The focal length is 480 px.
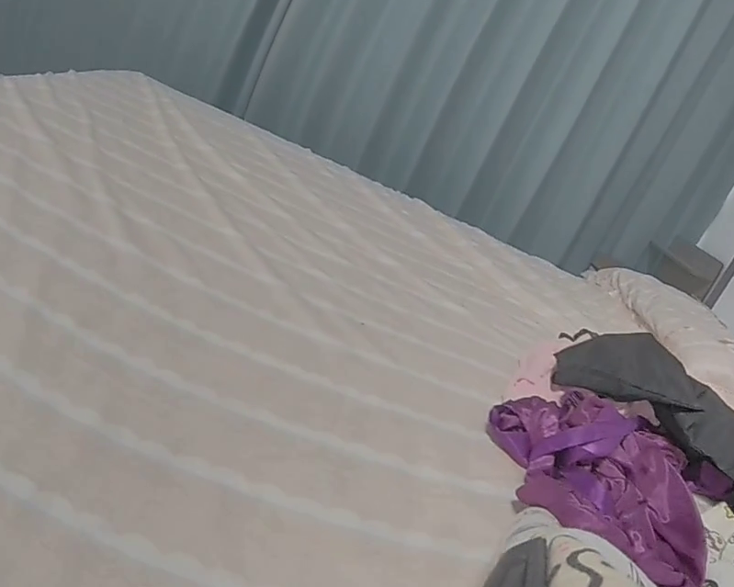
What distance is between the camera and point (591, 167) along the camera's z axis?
1.488 m

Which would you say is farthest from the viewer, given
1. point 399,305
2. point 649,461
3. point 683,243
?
point 683,243

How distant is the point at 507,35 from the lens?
4.536 feet

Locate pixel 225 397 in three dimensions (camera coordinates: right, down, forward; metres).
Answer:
(-0.123, 0.086, 0.419)

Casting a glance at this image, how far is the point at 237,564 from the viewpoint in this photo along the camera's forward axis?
11.29 inches

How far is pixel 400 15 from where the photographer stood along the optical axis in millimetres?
1420

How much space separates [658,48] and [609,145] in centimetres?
38.7

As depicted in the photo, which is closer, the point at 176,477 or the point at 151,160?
the point at 176,477

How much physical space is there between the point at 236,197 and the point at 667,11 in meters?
1.474

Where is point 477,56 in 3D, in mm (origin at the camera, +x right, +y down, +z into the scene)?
(312, -767, 1425)

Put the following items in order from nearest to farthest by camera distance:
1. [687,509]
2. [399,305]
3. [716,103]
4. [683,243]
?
[687,509]
[399,305]
[716,103]
[683,243]

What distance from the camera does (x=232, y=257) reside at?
64.3 centimetres

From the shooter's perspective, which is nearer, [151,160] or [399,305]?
[399,305]

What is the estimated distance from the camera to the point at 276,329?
1.766 ft

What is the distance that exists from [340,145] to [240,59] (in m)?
0.443

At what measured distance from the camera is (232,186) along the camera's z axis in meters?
0.865

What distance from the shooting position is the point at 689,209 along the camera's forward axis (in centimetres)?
153.6

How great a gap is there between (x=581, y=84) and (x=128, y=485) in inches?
62.65

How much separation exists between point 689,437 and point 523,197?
121.5 centimetres

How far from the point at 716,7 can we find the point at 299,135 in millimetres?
1525

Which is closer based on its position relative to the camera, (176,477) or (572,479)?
(176,477)

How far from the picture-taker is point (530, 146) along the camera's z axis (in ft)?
4.917

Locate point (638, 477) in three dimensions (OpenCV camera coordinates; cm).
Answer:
(27.8, 20.3, 43.2)
